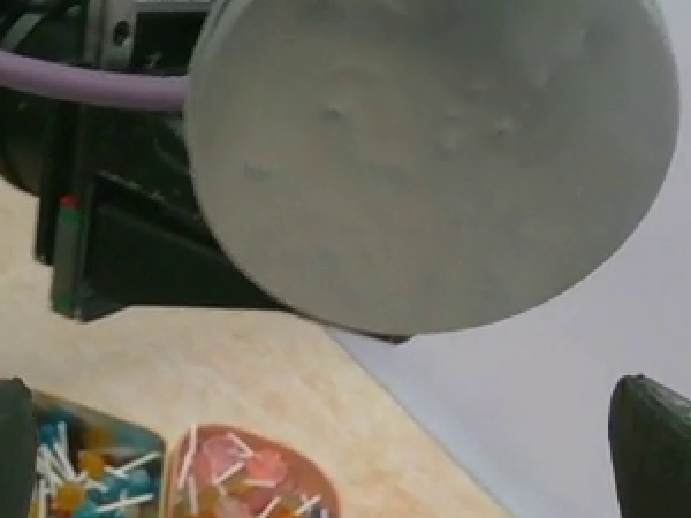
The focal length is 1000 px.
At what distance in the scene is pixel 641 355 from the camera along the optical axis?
687 mm

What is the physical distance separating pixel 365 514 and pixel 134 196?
18.10 inches

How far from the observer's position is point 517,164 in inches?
6.71

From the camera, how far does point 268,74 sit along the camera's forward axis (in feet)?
0.525

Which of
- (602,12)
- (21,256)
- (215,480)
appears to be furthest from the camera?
(21,256)

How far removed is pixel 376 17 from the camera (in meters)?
0.154

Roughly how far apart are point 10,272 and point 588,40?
58.7cm

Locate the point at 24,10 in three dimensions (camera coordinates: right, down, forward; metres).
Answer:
(-0.087, -0.067, 0.269)

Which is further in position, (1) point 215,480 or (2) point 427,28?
(1) point 215,480

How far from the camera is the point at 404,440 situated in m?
0.740

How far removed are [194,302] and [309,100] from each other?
0.076 metres

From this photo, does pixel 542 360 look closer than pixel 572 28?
No

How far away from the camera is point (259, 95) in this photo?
162 mm

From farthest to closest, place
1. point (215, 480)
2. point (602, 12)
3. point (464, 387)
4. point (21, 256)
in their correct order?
point (464, 387), point (21, 256), point (215, 480), point (602, 12)

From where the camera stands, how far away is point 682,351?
669 mm

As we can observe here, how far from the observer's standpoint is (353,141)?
167mm

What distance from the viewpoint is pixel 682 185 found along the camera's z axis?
664mm

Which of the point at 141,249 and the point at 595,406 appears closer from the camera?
the point at 141,249

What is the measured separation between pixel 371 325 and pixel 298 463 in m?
0.416

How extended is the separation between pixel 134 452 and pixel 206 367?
15.9cm

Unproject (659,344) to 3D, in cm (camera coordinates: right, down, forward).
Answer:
(21.5, 5.8, 67.9)

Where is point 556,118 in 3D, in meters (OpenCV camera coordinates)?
(0.035, -0.023, 0.165)
